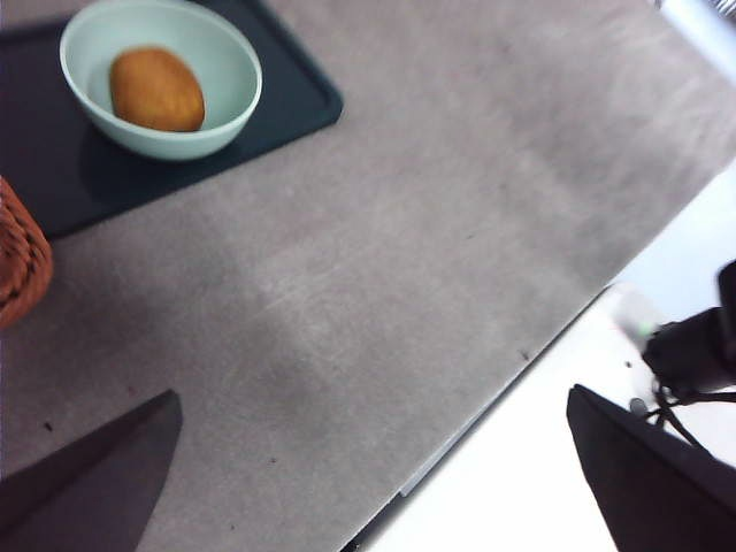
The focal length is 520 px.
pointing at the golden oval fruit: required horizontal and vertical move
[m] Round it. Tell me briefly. That's 0.14 m to the left and 0.07 m up.
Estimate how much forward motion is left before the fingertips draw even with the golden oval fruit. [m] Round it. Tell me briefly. 0.26 m in the pointing direction.
